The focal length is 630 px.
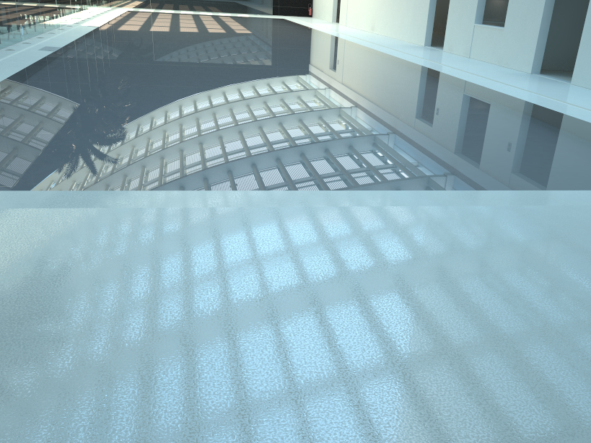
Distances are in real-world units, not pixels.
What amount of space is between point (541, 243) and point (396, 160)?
2.54m

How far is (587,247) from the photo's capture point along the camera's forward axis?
14.1ft

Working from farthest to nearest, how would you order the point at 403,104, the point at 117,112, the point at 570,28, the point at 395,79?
the point at 570,28, the point at 395,79, the point at 403,104, the point at 117,112

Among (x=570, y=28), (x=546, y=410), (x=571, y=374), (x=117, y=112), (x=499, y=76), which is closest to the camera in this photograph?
(x=546, y=410)

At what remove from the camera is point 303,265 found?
3.78 metres

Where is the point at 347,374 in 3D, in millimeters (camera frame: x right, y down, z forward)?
(224, 658, 2644)

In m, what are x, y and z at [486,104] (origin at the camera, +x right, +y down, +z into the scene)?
(3.16, -1.91, 10.77)

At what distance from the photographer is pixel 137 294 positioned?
331 centimetres

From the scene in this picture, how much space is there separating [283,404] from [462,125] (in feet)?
23.3

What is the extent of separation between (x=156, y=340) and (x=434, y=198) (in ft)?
10.4

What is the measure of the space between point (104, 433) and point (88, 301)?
3.66 feet

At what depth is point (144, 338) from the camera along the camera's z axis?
288 centimetres

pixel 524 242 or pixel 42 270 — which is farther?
pixel 524 242

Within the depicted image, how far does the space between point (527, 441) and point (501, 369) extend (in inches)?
20.3

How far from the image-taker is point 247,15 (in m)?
39.2

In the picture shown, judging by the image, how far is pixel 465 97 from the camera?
1138cm

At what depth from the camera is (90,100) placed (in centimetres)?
916

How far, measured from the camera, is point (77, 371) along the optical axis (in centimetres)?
259

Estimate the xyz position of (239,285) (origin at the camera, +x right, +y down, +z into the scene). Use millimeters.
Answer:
(-307, 353, 3475)

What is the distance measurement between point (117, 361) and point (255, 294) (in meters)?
0.92

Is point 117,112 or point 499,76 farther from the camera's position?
point 499,76

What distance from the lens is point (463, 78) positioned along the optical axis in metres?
14.2

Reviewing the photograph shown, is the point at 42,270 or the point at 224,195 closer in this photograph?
the point at 42,270
